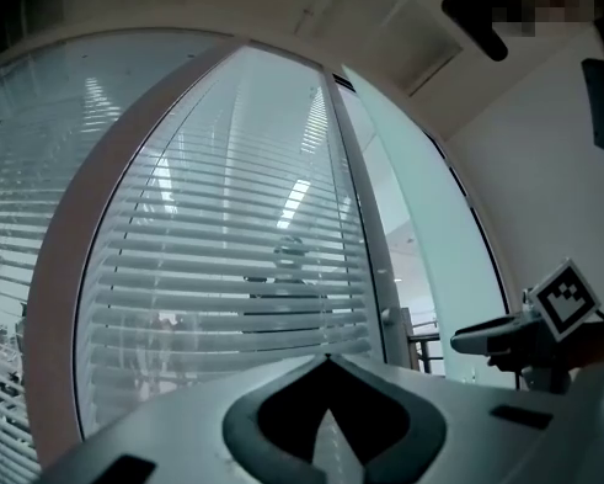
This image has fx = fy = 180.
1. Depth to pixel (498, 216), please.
Along the camera's viewing axis, pixel (498, 216) is 0.669 metres out.
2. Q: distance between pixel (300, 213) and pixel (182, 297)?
A string stretched from pixel (300, 213) to pixel (182, 297) would measure 0.195 metres.
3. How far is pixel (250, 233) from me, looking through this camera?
Relative to the camera, pixel (250, 233) sits at a depth of 0.250 metres.
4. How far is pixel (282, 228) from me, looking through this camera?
Looking through the camera, pixel (282, 228) is about 0.269 metres away.
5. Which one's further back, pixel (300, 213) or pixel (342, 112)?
Comparing pixel (300, 213) with pixel (342, 112), the object at greater depth is pixel (342, 112).
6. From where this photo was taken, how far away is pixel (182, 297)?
The z-distance from the camera to pixel (182, 297) is 0.186 metres.
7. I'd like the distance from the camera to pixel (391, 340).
From the viewpoint of this photo, pixel (391, 340) is 0.229 metres away.
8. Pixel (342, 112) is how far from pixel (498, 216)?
A straight line from pixel (498, 216) to pixel (342, 112) would be 0.957 metres long.
